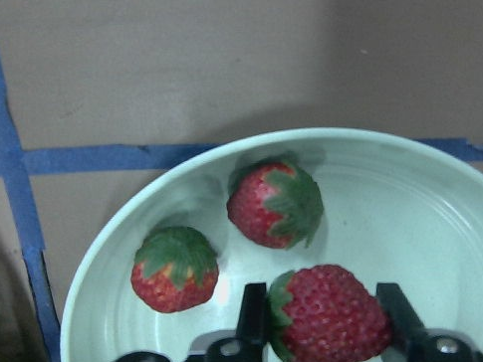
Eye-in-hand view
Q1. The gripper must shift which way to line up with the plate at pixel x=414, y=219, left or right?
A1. right

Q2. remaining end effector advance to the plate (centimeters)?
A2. 2.7

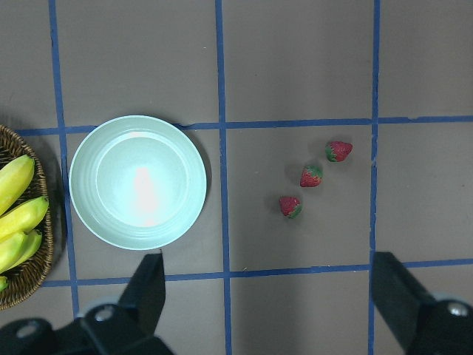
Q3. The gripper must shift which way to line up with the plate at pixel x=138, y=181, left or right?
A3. left

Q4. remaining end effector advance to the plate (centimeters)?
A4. 35.4

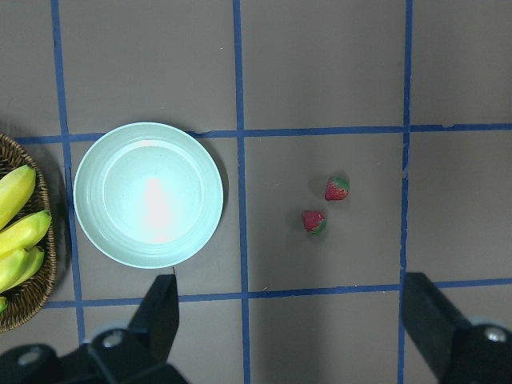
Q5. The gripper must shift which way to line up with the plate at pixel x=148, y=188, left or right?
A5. left

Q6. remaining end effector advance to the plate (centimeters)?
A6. 35.3

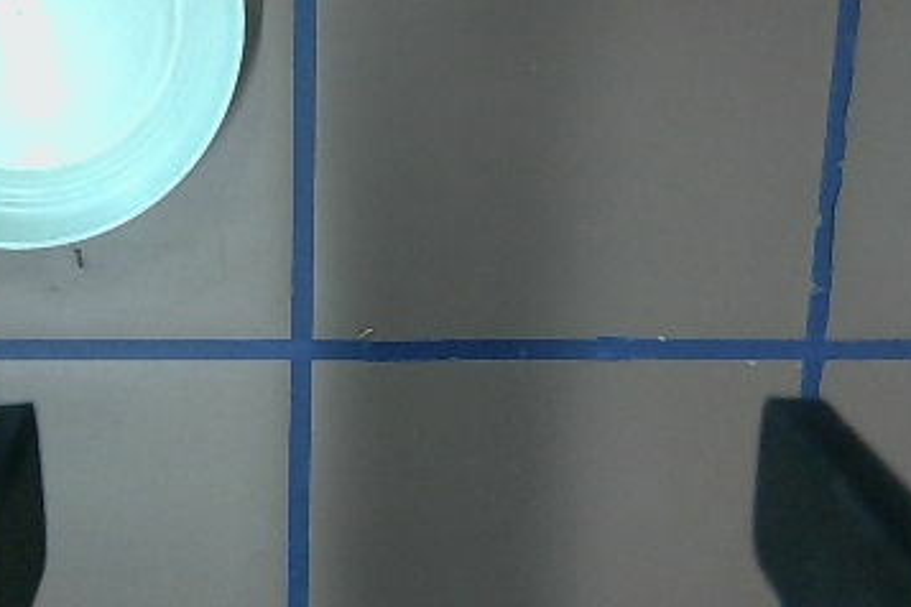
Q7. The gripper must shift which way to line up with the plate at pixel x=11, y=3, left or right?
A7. left

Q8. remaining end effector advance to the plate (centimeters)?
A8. 35.8

